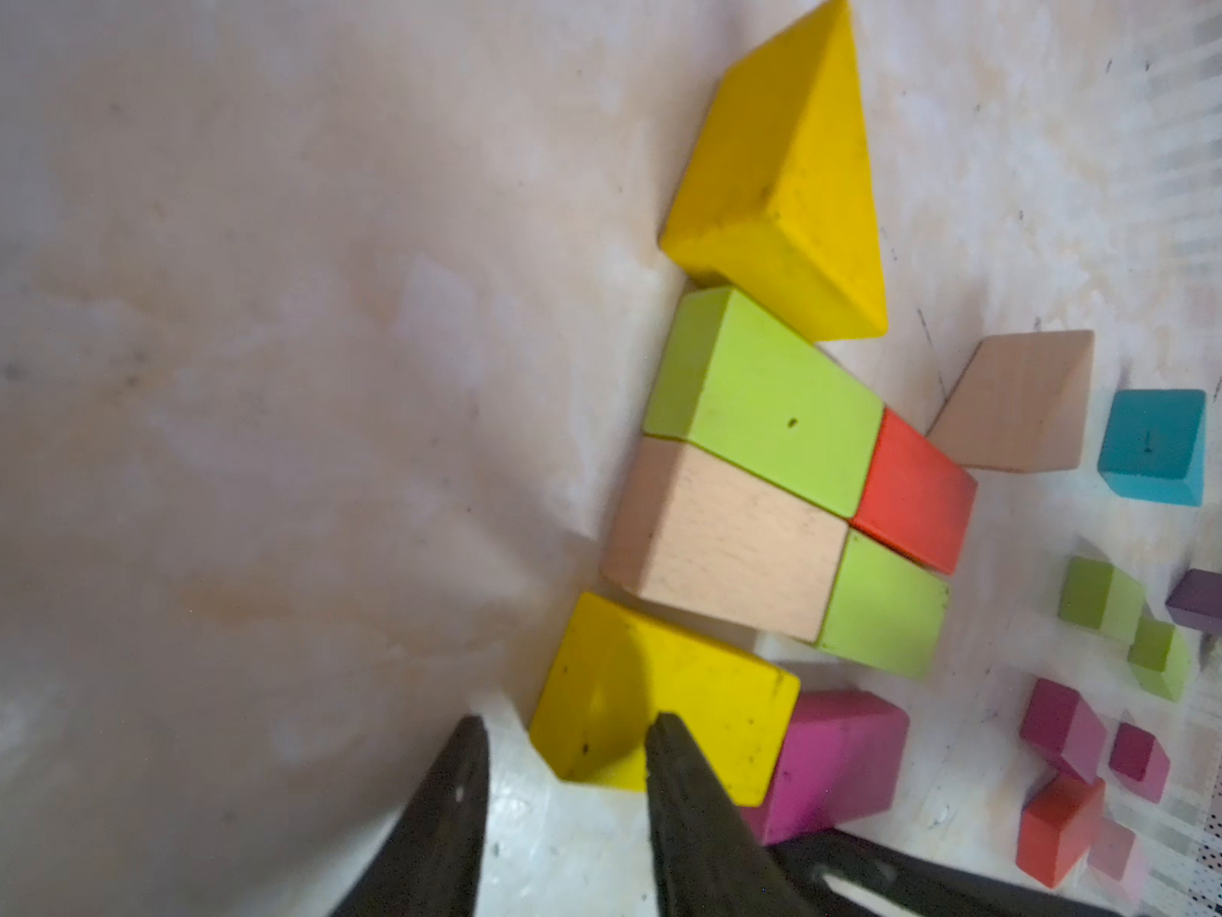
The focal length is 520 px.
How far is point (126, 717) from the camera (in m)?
0.07
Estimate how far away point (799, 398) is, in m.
0.11
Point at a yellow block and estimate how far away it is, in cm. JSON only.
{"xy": [631, 666], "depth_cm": 9.7}
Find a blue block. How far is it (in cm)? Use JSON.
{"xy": [1150, 463], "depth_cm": 24.2}
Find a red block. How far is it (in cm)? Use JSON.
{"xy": [916, 504], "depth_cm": 14.3}
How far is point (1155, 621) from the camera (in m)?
0.32
